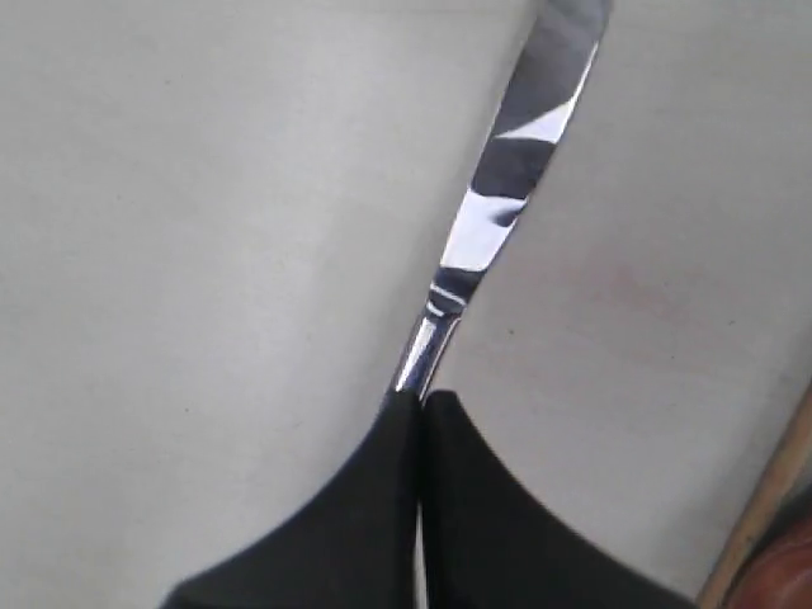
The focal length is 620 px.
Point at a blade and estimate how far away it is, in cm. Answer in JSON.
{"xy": [553, 64], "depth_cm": 14.6}
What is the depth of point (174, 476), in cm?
19.1
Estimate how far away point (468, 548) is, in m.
0.07
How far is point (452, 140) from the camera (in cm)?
15.7
